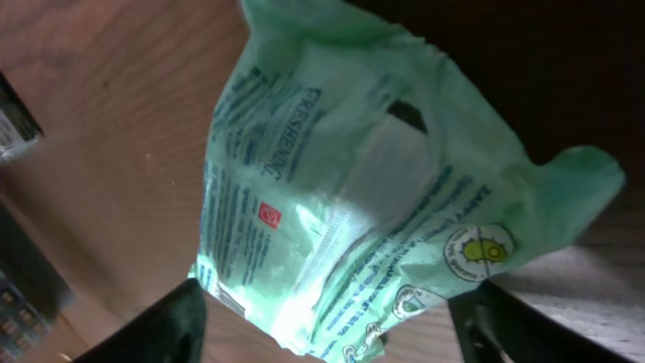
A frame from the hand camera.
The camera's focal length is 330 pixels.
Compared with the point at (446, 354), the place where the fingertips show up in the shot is higher.
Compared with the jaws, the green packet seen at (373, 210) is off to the right.
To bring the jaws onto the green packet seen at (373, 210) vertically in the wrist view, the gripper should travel 3.7 cm up.
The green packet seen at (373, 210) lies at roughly 6.7 cm from the camera.
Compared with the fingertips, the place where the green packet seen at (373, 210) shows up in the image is higher.
